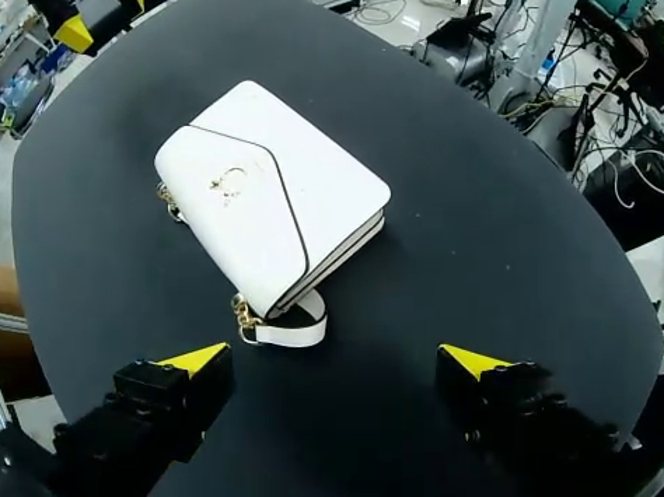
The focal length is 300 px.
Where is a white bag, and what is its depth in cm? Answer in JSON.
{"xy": [280, 205], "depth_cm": 21.2}
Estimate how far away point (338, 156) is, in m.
0.221
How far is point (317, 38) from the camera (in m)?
0.351
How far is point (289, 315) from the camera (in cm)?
22.5
